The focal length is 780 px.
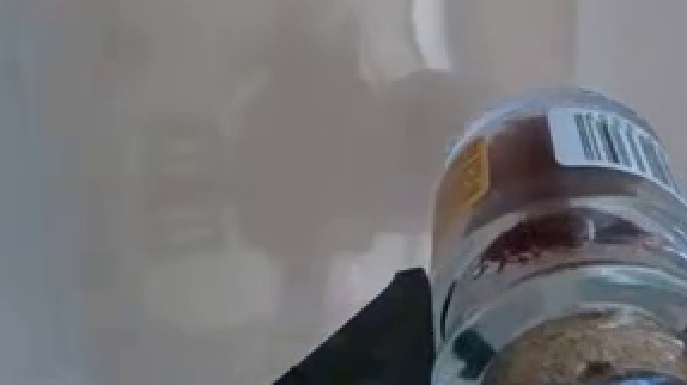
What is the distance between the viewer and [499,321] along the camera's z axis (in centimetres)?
8.2

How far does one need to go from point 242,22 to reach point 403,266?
2.53 inches

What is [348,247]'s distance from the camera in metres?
0.179

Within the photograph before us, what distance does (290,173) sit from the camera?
0.177 meters

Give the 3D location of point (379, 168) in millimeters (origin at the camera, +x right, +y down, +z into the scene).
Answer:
(9, -5, 177)

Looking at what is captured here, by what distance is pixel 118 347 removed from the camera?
0.180m

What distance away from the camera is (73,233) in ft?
0.579

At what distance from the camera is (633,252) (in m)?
0.082

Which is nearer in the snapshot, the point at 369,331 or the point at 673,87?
the point at 369,331

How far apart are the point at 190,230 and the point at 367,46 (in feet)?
0.182

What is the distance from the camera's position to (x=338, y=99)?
0.575ft

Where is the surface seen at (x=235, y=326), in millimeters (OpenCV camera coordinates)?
(-23, 30, 180)

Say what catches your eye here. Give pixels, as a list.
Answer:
- small glass spice jar (580, 304)

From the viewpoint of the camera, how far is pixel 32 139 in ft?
0.570

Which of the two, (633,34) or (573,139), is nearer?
(573,139)

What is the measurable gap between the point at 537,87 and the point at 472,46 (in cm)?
1.8

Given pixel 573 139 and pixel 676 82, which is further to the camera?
pixel 676 82
